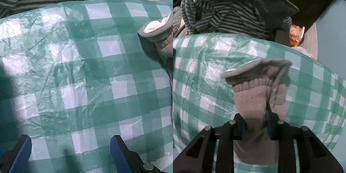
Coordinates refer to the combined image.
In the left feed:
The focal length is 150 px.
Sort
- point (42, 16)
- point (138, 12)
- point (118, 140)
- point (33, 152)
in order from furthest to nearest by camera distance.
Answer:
point (138, 12)
point (42, 16)
point (33, 152)
point (118, 140)

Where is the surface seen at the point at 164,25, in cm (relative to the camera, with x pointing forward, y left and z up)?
(15.9, -10.2, 8.0)

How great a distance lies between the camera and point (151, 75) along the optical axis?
206 millimetres

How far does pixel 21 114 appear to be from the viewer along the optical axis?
0.177 m

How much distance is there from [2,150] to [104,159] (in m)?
0.144

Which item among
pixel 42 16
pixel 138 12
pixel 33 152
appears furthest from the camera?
pixel 138 12

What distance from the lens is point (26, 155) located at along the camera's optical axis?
94 millimetres

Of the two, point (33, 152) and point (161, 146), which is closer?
point (33, 152)

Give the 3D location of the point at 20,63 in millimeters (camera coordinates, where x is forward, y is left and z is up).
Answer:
(184, 89, 33)

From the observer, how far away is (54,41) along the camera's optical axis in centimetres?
19.3

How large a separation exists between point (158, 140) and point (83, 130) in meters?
0.119

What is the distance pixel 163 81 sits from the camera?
8.18 inches

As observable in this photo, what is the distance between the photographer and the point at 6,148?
167 millimetres

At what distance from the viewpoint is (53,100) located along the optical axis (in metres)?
0.184

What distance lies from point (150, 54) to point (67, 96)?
141mm

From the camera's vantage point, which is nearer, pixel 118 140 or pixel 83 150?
pixel 118 140

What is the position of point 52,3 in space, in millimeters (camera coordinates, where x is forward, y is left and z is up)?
(369, 90, 241)

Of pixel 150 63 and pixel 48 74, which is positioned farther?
pixel 150 63

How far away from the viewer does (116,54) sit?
7.97 inches

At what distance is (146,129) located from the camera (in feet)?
0.641

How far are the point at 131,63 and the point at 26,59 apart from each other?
0.146 metres

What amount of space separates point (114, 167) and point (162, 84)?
14.1cm

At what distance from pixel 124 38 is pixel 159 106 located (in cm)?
11.2
